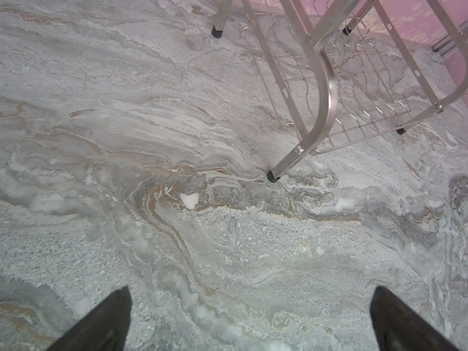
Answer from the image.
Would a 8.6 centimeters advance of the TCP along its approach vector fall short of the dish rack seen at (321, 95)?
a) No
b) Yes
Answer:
b
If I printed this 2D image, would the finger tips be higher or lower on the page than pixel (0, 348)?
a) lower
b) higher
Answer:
b
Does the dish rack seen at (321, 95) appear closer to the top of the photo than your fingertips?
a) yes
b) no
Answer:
a
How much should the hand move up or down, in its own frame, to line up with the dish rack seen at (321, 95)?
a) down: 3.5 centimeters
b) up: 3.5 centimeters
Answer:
b
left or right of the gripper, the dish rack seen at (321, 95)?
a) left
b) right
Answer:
b
